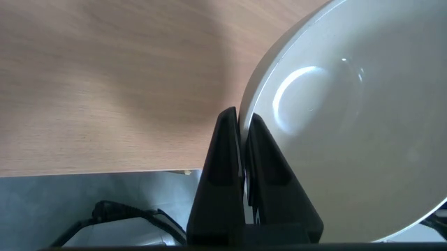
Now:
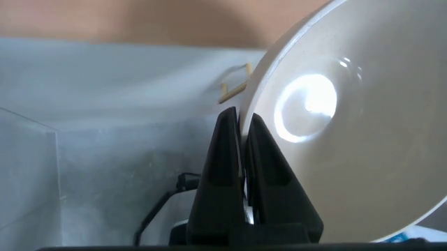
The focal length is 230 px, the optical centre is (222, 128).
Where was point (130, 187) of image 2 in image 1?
[28, 215]
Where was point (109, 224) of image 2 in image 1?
out of view
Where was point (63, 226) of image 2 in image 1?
out of view
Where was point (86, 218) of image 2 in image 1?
out of view
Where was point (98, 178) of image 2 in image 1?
out of view
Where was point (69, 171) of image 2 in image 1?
out of view
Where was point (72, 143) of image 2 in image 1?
out of view
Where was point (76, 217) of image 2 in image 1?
out of view
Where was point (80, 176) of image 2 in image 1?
out of view
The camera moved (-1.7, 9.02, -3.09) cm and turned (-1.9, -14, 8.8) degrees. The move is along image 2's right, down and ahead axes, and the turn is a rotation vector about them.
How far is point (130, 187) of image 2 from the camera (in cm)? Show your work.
Match in image 1: (28, 215)
Lens distortion: small
With the camera's turn undone = (28, 215) rotated by (1.9, 14, -8.8) degrees = (122, 215)
Shift in y = 215 - 187 = 28 px
Pixels from centre = 215 - 128 = 87 px
Depth = (focal length × move down - pixels from centre × move ahead) / shift = (230 × 9.02 - 87 × (-3.09)) / 28 = (2074.6 - (-268.83)) / 28 = 2343.43 / 28 = 83.7 cm
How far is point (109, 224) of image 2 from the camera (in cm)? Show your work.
Match in image 1: out of view, so can't triangulate
Estimated depth ≈ 81.0 cm
